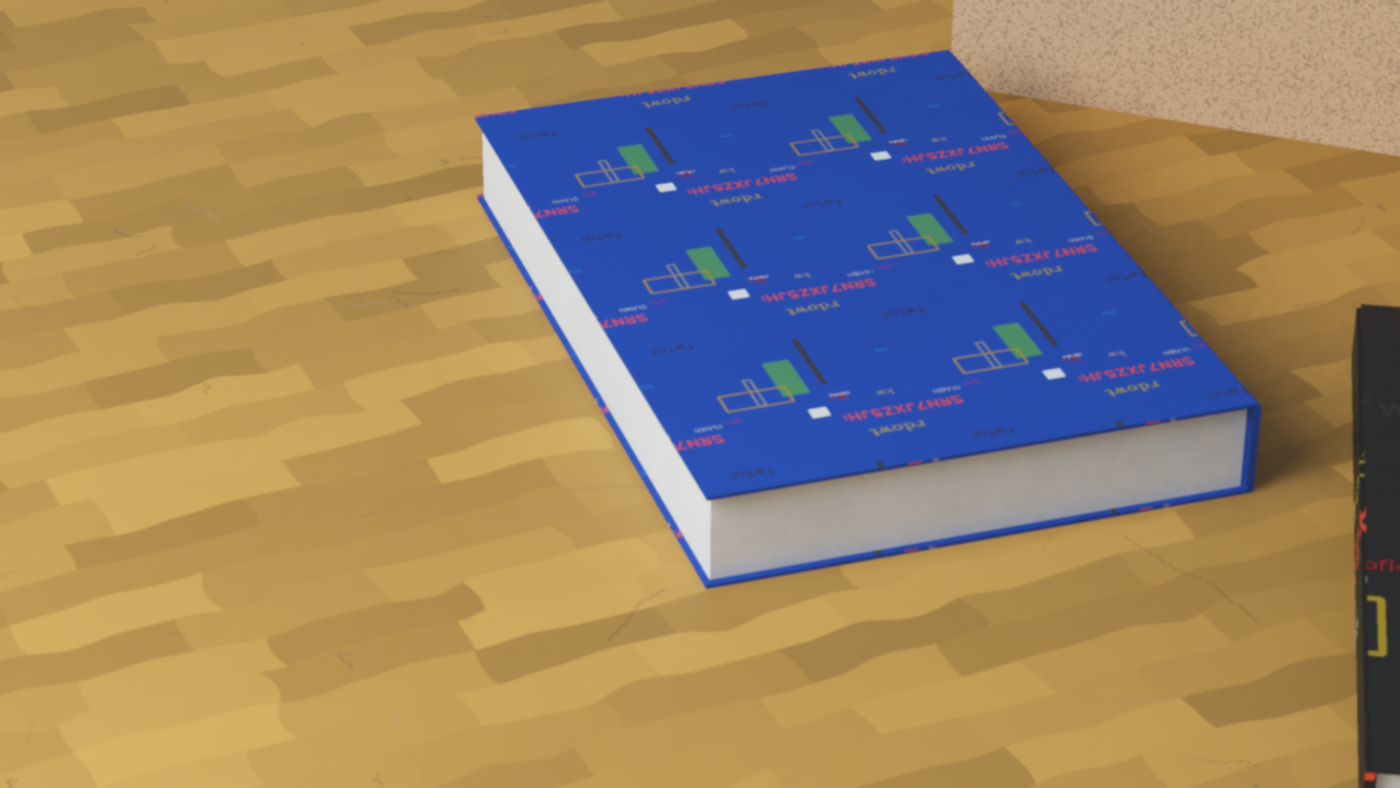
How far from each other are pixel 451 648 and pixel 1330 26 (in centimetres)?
32.6

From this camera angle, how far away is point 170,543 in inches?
33.65

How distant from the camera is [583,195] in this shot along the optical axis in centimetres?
94.7

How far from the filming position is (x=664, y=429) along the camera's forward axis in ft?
2.797

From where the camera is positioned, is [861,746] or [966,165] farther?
[966,165]

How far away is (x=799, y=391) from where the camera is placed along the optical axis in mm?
866

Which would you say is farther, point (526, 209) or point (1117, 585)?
point (526, 209)

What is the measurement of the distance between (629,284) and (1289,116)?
0.706 ft

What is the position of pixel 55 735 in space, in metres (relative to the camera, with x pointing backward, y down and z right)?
(-0.792, 0.071, -0.133)

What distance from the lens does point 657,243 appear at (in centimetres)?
92.6

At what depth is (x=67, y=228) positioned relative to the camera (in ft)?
3.220

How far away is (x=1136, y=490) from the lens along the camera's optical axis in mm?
867

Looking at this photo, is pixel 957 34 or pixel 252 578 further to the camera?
pixel 957 34

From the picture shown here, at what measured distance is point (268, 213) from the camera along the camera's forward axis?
3.244 ft

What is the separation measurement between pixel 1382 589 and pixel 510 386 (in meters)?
0.219

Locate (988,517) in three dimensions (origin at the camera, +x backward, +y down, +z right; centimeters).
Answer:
(-85.7, 2.8, 6.5)

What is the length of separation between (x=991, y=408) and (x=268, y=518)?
165 millimetres
